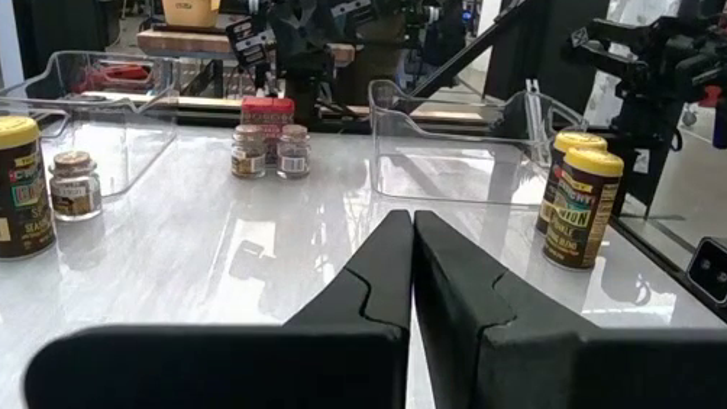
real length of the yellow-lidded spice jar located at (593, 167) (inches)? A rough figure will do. 4
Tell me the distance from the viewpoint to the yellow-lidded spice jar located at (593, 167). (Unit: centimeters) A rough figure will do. 42
